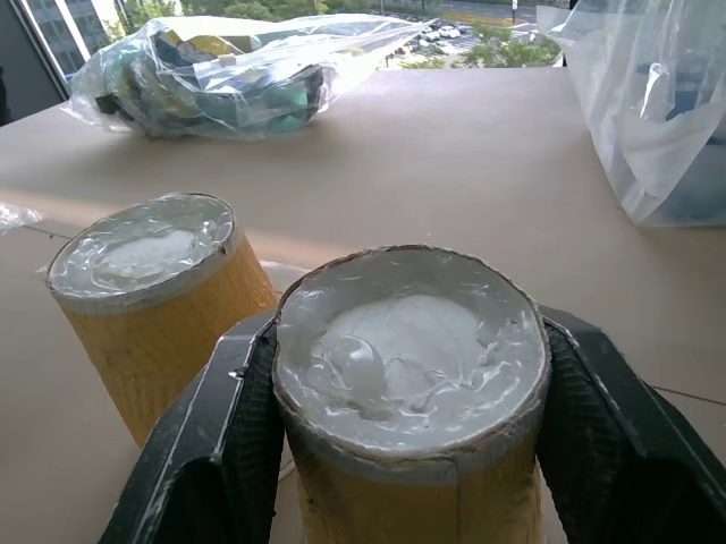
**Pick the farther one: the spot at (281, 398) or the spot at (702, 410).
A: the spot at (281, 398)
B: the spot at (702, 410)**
B

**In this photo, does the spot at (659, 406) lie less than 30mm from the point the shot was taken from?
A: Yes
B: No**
B

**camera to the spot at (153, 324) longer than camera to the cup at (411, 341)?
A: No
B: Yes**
B

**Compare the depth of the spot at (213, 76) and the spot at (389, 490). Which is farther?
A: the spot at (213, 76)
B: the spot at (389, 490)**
A

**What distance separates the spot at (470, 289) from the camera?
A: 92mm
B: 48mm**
A

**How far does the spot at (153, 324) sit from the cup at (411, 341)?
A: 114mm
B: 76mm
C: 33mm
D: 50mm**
B

